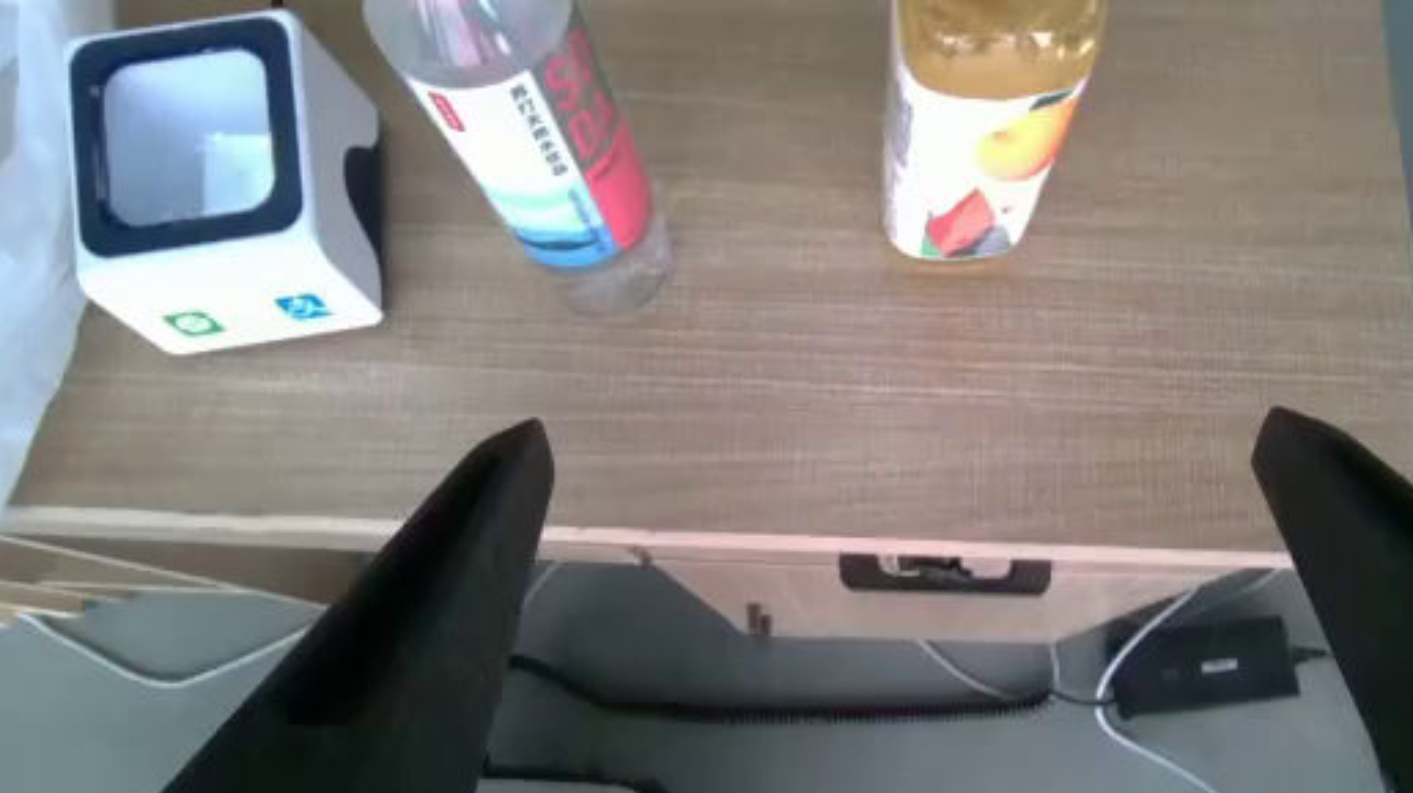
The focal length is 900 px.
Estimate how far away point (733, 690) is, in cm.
102.8
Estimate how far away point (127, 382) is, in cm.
38.3
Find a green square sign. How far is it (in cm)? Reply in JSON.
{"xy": [193, 325], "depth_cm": 36.5}
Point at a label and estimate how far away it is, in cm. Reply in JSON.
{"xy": [536, 127], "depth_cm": 26.4}
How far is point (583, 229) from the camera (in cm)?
31.8
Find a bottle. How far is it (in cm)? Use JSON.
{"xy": [492, 58], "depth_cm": 24.1}
